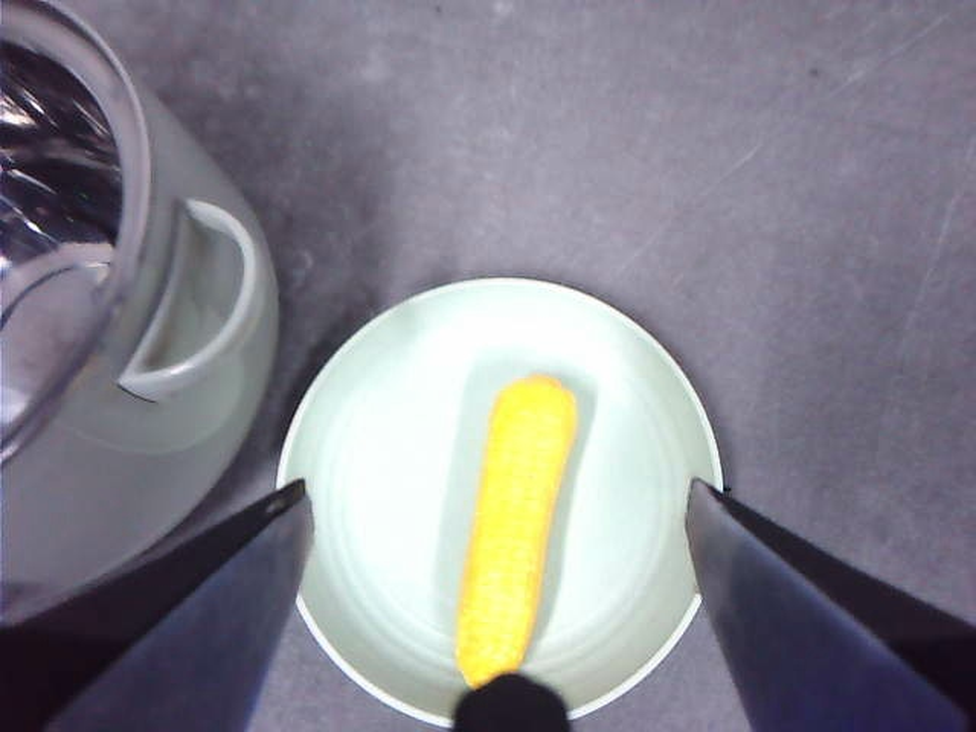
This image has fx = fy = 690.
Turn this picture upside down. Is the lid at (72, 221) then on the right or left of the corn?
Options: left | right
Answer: right
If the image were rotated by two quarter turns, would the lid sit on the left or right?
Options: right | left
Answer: right
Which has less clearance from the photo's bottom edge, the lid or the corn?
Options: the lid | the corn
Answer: the corn
